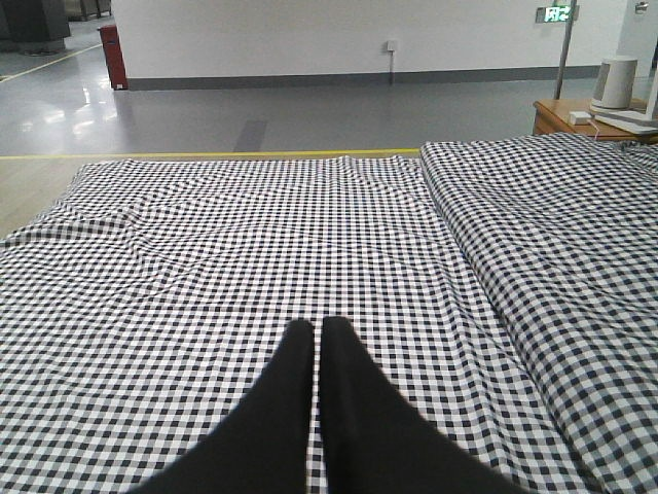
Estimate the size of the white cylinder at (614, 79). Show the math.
Physical size ≈ 18.4 cm
Endpoints: (610, 108), (619, 55)
Size in the image = √((619 - 610)² + (108 - 55)²) = 54 px
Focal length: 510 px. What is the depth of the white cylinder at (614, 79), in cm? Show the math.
Depth = focal length · physical size / size in the image = 510 · 18.4 / 54 = 173.8 cm
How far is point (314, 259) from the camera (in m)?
1.024
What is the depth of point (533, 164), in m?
1.234
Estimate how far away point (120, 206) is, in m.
1.265
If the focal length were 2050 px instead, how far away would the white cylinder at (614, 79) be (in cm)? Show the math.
Depth = focal length · physical size / size in the image = 2050 · 18.4 / 54 = 698.5 cm
